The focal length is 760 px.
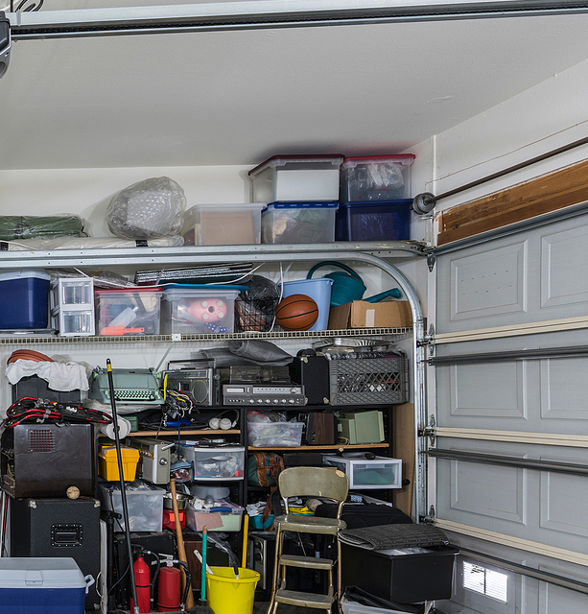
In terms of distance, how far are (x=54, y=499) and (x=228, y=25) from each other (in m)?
3.24

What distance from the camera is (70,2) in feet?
10.7

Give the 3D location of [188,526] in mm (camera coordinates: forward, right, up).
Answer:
(5231, -738, -1535)

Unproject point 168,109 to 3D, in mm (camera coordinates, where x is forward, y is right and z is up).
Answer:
(4627, -756, 1178)

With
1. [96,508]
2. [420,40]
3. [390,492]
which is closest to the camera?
[420,40]

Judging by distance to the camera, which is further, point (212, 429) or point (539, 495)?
point (212, 429)

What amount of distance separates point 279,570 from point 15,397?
213 cm

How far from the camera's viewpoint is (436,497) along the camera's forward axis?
199 inches

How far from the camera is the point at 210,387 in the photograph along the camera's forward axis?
17.4 ft

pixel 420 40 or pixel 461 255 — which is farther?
pixel 461 255

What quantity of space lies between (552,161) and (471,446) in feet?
5.81

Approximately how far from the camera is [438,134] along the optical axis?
522cm

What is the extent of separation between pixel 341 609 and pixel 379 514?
0.77 meters

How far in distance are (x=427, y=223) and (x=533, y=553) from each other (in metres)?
2.30

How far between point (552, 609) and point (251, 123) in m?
3.34

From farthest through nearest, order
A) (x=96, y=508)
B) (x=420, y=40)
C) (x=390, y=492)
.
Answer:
(x=390, y=492) > (x=96, y=508) > (x=420, y=40)

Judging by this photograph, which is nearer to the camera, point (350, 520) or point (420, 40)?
point (420, 40)

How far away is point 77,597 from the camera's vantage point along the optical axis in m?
4.10

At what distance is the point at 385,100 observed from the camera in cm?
455

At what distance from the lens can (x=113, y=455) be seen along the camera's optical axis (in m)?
4.94

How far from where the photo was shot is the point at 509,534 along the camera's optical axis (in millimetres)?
4359

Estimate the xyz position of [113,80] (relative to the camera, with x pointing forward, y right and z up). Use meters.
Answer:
(4.14, -0.97, 1.21)

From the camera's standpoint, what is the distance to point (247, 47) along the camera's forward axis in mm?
3789
